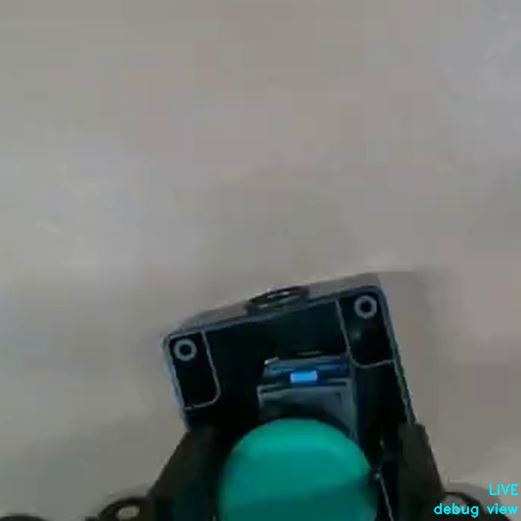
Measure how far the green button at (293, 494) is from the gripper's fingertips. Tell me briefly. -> The gap between the jaw tips and the green button at (293, 494) is about 14 millimeters.
